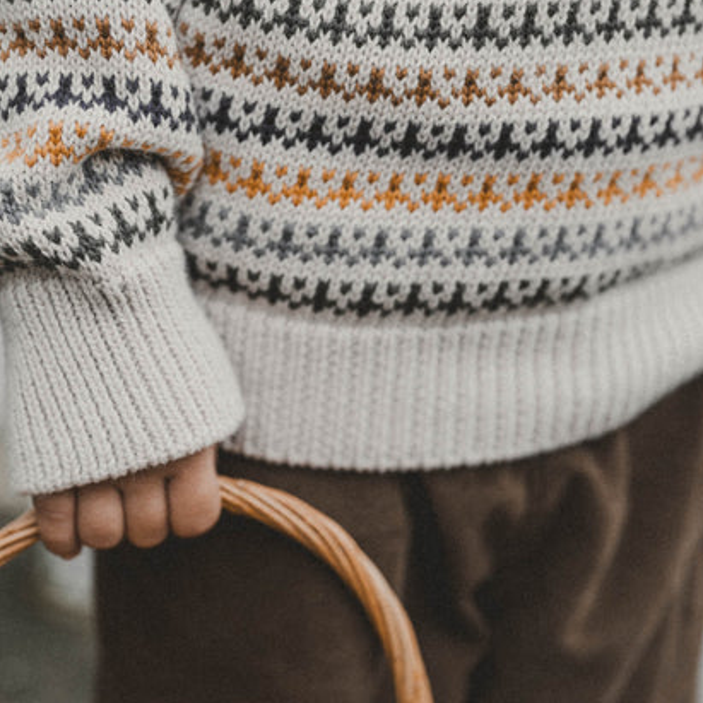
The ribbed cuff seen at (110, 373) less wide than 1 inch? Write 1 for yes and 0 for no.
0

